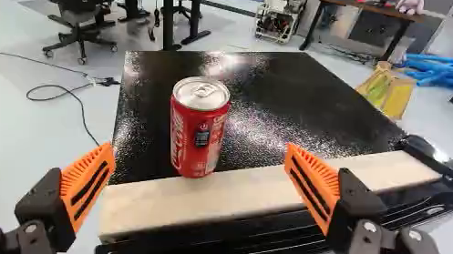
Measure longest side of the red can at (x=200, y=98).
approx. 114 mm
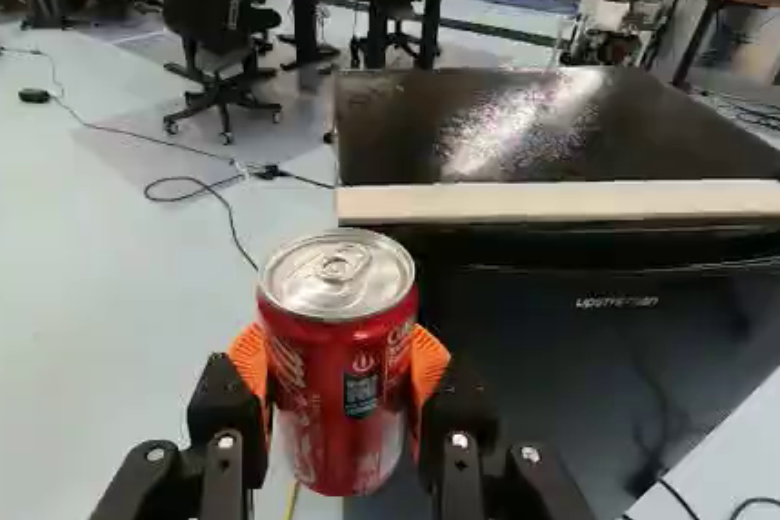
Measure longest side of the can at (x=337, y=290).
approx. 113 mm
